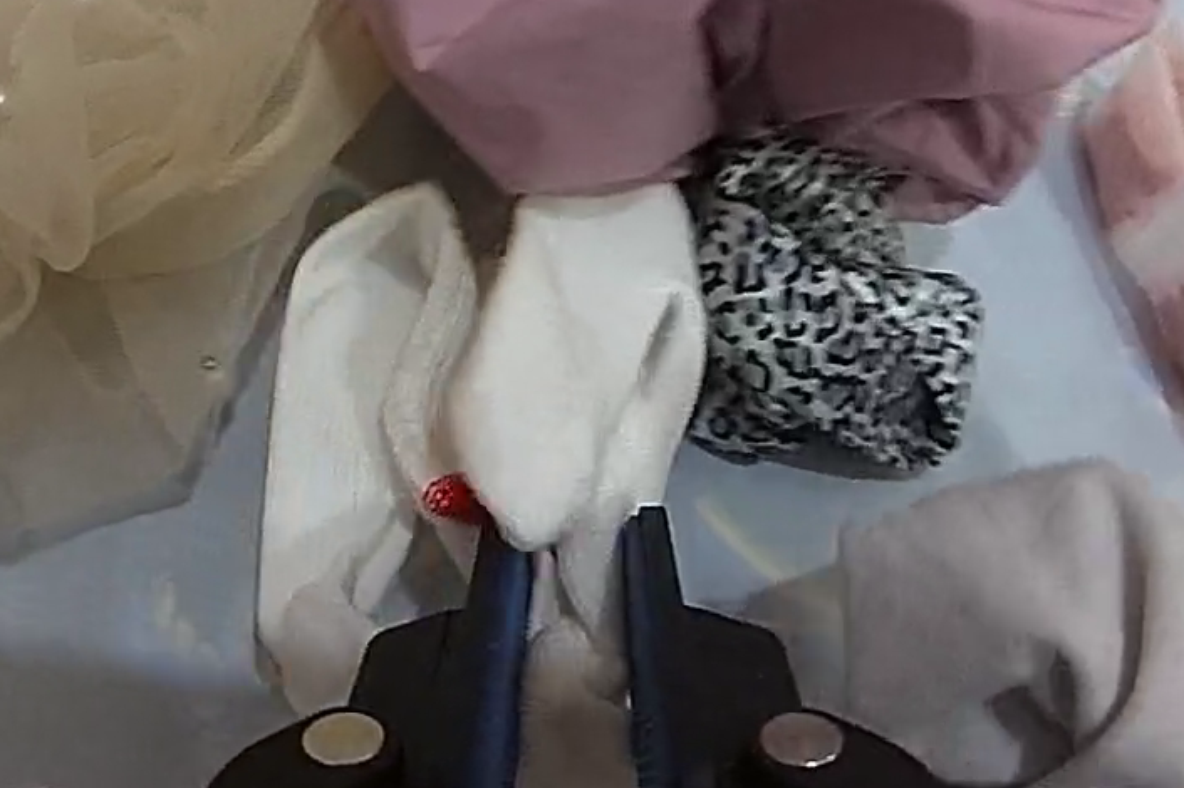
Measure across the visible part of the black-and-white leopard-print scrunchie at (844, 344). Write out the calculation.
Physical size ≈ 5.2 cm
Edge pixels: (835, 451), (839, 150)
Apparent size = √((839 − 835)² + (451 − 150)²) = 301 px
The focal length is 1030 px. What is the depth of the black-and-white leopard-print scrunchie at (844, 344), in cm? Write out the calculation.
Depth = focal length × physical size ÷ apparent size = 1030 × 5.2 ÷ 301 = 17.8 cm
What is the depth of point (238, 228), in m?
0.135
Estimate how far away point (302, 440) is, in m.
0.137
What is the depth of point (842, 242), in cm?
17.7
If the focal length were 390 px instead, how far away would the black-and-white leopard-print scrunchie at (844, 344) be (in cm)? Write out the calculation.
Depth = focal length × physical size ÷ apparent size = 390 × 5.2 ÷ 301 = 6.7 cm
